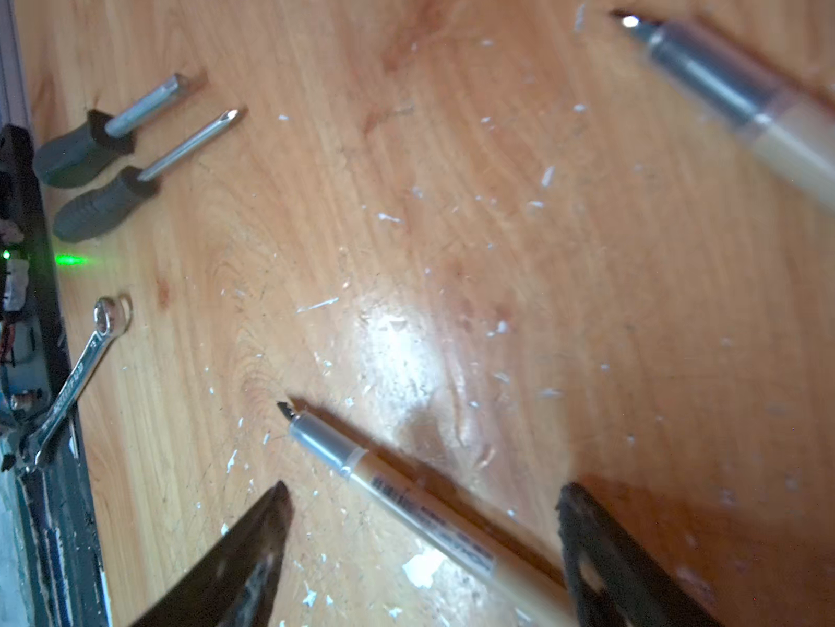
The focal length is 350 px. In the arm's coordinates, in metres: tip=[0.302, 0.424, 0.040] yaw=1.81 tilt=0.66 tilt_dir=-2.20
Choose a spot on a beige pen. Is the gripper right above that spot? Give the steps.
Beige pen: pixel (410, 504)
Going straight down, the gripper lands at: (449, 471)
Error right in the picture ~ -0.010 m
Error up in the picture ~ -0.008 m
Picture right, in the arm's axes = (cos(yaw), sin(yaw)) = (cos(1.81), sin(1.81)) = (-0.237, 0.972)
Picture up, in the arm's axes = (-sin(yaw), cos(yaw)) = (-0.972, -0.237)
Move = error right * picture right + error up * picture up = -0.010 * (-0.237, 0.972) + (-0.008) * (-0.972, -0.237) = (0.010, -0.008) m
Target = tip + move = (0.302, 0.424) + (0.010, -0.008) = (0.312, 0.416) m
Distance to move = sqrt(0.010**2 + (-0.008)**2) = 0.013 m
Lined up (within 0.02 m)? 0.013 < 0.02, so yes
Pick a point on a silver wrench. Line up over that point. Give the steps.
Silver wrench: pixel (72, 380)
Going straight down, the gripper lands at: (449, 471)
Error right in the picture ~ -0.255 m
Error up in the picture ~ 0.009 m
Picture right, in the arm's axes = (cos(yaw), sin(yaw)) = (cos(1.81), sin(1.81)) = (-0.237, 0.972)
Picture up, in the arm's axes = (-sin(yaw), cos(yaw)) = (-0.972, -0.237)
Move = error right * picture right + error up * picture up = -0.255 * (-0.237, 0.972) + 0.009 * (-0.972, -0.237) = (0.052, -0.250) m
Target = tip + move = (0.302, 0.424) + (0.052, -0.250) = (0.354, 0.174) m
Distance to move = sqrt(0.052**2 + (-0.250)**2) = 0.255 m
Lined up before moving (within 0.02 m)? 0.255 >= 0.02, so no
